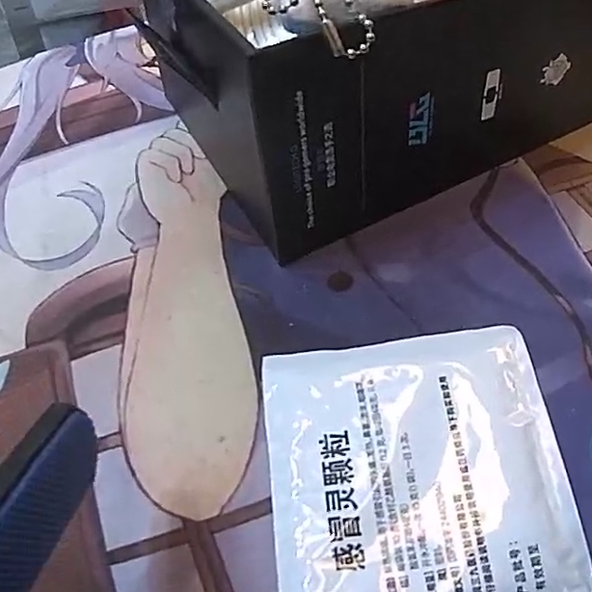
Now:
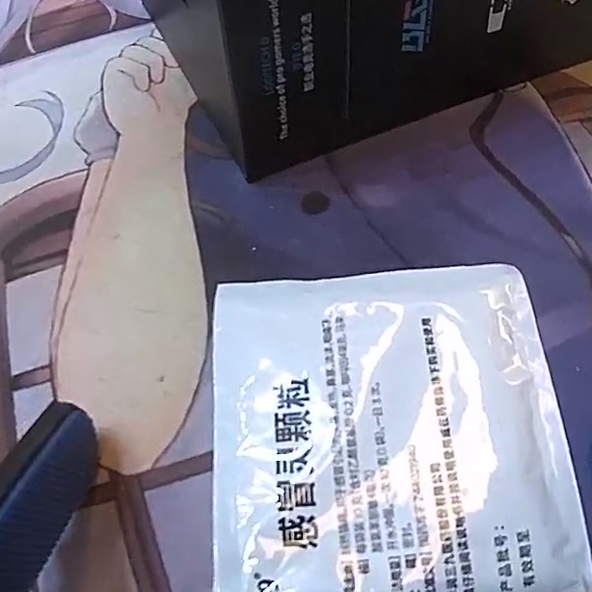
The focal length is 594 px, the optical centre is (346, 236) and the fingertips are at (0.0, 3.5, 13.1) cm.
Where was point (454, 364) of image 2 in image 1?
[468, 413]
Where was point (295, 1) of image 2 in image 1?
[318, 113]
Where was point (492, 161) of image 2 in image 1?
[491, 234]
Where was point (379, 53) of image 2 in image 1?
[390, 149]
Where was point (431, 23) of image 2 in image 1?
[433, 119]
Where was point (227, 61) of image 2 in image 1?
[261, 167]
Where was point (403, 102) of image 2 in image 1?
[412, 188]
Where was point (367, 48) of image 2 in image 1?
[380, 146]
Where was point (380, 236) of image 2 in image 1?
[399, 308]
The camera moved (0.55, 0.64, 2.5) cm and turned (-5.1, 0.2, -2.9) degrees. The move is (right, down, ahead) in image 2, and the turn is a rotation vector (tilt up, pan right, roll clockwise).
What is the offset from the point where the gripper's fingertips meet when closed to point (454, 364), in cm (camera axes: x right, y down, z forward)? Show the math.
Same point in image 1: (468, 413)
Lens distortion: small
Without the rotation = (468, 413) rotated by (5.1, -0.2, 2.9) degrees = (456, 362)
Shift in x = 456 − 454 = 2 px, too small to triangulate
Estimated depth ≈ 12.1 cm
Right of the camera = (x − centre x) × depth ÷ focal length = (454 − 346) × 12.1 ÷ 594 = 2.2 cm
Down from the camera = (y − centre y) × depth ÷ focal length = (364 − 236) × 12.1 ÷ 594 = 2.6 cm
From the fingertips = (right, down, depth) − fingertips = (2.2, 2.6, 12.1) − (0.0, 3.5, 13.1) = (2.2, -0.9, -1.0) cm
Between the fingers? maybe
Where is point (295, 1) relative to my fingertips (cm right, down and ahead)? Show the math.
Same point in image 1: (318, 113)
Lens distortion: too large to triangulate
Estimated depth ≈ 12.4 cm
Right of the camera ≈ -1.1 cm
Down from the camera ≈ -5.2 cm
From the fingertips = (right, down, depth) − fingertips = (-1.1, -5.2, 12.4) − (0.0, 3.5, 13.1) = (-1.1, -8.7, -0.7) cm
Between the fingers? no
